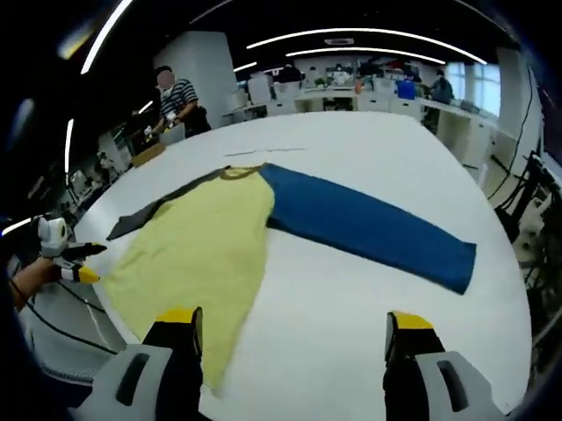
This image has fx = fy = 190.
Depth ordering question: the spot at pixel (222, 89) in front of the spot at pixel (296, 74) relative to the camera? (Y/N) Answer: Y.
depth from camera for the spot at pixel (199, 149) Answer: About 78 cm.
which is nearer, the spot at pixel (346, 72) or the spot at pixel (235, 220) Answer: The spot at pixel (235, 220).
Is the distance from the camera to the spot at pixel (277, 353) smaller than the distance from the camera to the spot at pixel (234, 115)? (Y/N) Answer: Y.
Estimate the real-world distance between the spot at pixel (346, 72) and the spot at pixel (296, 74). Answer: About 187 cm.
